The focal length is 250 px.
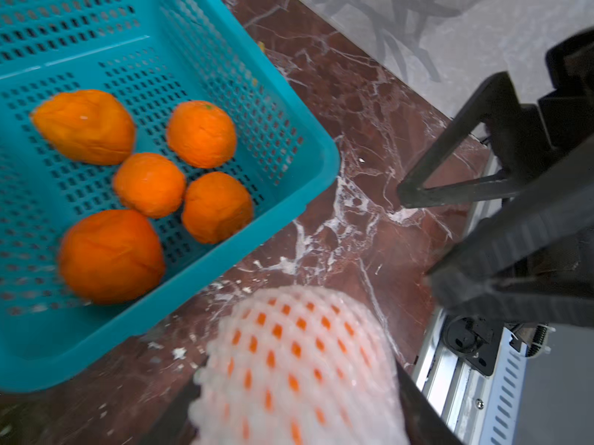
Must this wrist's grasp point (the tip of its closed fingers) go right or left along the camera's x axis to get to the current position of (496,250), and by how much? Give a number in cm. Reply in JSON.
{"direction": "right", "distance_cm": 5.2}

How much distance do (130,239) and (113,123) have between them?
0.12 metres

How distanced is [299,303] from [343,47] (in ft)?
1.61

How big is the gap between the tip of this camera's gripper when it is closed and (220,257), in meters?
0.10

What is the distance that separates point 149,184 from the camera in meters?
0.22

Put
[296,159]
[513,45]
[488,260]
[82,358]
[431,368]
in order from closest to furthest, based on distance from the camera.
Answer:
[488,260] → [82,358] → [296,159] → [431,368] → [513,45]

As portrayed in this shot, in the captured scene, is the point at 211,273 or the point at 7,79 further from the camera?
the point at 7,79

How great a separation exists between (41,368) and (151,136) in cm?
23.6

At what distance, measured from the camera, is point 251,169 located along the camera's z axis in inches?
12.46

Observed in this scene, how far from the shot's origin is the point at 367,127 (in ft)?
1.29

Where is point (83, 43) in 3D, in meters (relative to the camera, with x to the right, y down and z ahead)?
(-0.254, -0.200, 0.299)

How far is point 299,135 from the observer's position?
9.56 inches

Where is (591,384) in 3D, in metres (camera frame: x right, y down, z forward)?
(0.398, 0.205, 0.332)

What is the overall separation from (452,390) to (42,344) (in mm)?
375

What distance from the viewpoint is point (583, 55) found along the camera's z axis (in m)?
0.10

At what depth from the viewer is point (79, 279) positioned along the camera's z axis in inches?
7.26

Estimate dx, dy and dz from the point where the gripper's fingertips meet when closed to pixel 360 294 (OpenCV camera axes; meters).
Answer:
(0.075, 0.031, 0.204)

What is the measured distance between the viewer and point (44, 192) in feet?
0.82

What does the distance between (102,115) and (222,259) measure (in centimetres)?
18.5

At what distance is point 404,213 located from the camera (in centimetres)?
35.5

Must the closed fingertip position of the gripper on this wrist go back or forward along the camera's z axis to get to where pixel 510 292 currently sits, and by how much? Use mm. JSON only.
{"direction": "back", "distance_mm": 25}

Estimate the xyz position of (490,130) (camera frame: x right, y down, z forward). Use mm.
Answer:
(109, -48, 138)

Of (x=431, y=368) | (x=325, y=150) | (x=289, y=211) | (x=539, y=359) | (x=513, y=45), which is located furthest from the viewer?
(x=513, y=45)

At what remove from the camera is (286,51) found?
0.40 metres

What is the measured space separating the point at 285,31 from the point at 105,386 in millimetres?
500

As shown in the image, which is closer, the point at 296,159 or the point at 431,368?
the point at 296,159

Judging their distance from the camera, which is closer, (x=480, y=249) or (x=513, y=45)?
(x=480, y=249)
